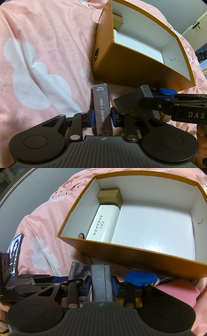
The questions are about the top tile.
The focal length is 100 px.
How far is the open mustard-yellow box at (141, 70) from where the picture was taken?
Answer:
15.5cm
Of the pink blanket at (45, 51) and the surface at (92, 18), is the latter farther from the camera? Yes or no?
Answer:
yes
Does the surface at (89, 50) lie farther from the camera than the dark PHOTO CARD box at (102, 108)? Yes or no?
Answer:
yes
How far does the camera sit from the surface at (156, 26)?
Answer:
25.3cm
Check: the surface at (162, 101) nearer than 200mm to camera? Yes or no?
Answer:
yes
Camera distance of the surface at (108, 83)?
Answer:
21.2cm
